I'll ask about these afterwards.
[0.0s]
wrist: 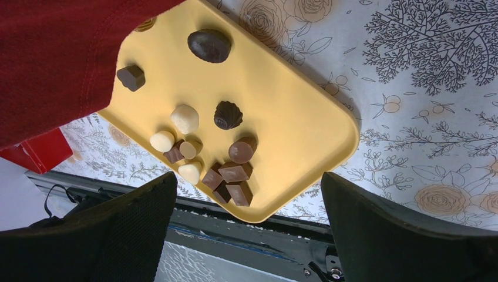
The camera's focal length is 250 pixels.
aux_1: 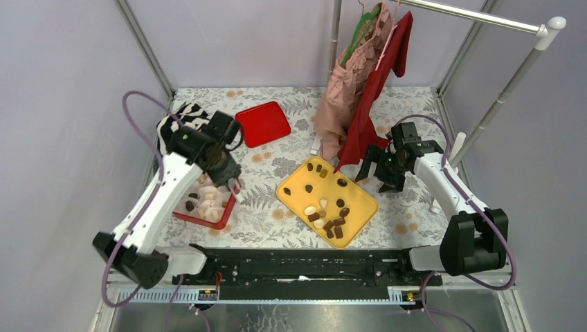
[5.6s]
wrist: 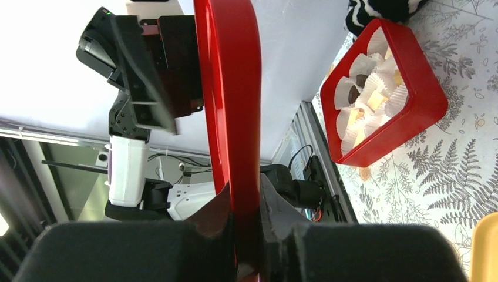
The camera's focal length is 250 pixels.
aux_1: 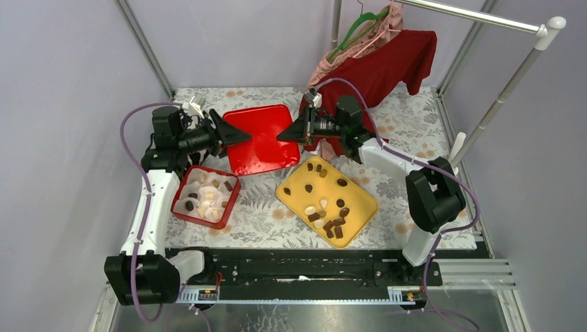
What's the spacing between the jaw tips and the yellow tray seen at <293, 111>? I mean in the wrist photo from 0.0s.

0.103 metres

